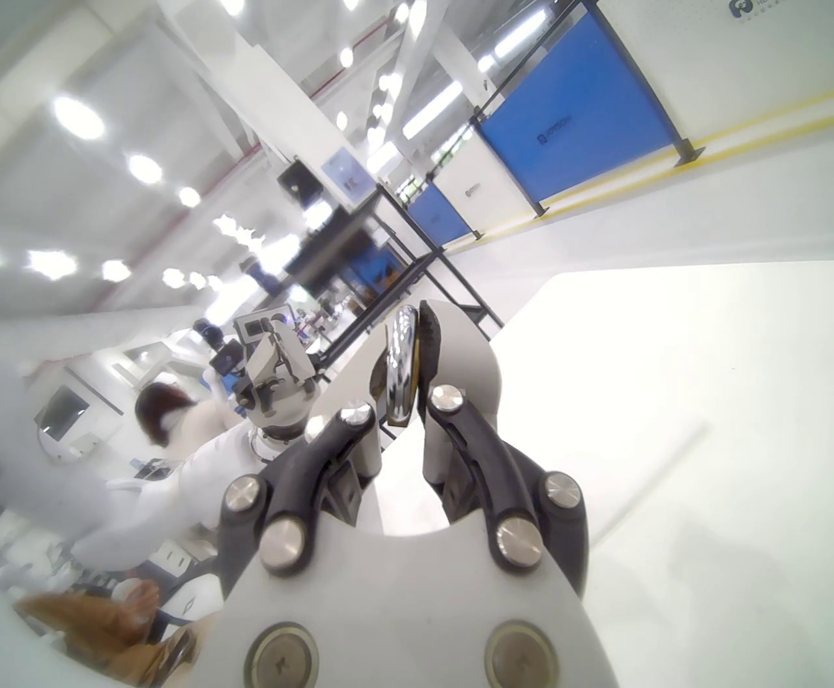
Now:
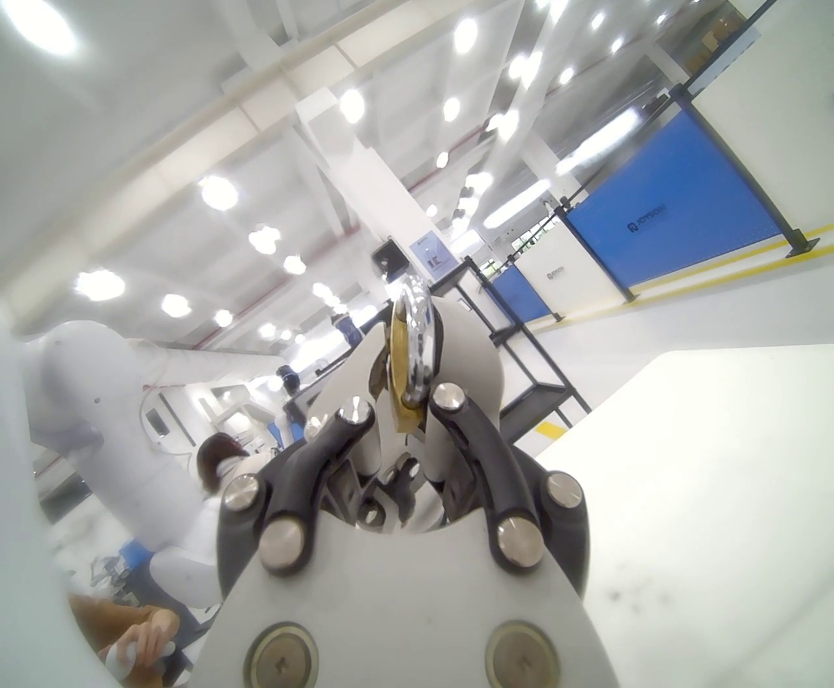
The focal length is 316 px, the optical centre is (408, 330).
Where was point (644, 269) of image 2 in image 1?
[553, 182]
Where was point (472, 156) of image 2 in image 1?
[380, 54]
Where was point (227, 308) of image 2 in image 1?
[118, 258]
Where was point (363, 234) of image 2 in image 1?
[265, 154]
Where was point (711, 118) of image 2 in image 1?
[613, 21]
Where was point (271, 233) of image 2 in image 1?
[154, 161]
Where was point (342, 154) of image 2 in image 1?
[223, 55]
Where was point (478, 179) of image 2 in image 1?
[390, 81]
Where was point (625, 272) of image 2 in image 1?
[536, 185]
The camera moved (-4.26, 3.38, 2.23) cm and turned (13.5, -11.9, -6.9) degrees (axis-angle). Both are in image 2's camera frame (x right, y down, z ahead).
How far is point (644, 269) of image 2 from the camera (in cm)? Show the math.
In image 1: (553, 182)
Lens distortion: too large to triangulate
Depth ≈ 252.2 cm
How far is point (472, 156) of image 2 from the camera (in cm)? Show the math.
In image 1: (380, 54)
Lens distortion: too large to triangulate
Depth ≈ 557.9 cm
